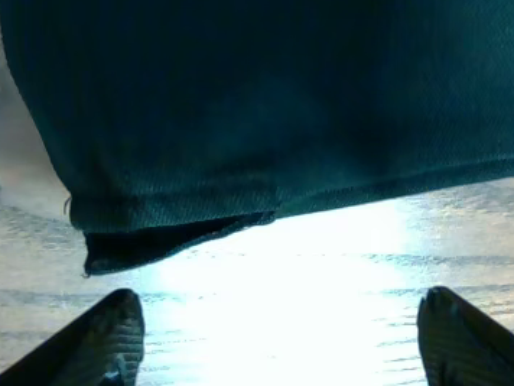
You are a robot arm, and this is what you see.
(1) how far ahead of the gripper tips is the black fabric @ 299,49 along its axis
Solution: 31 millimetres
(2) Compute the lateral displacement of the black fabric @ 299,49 from the center of the fingertips.
Solution: 5 millimetres right
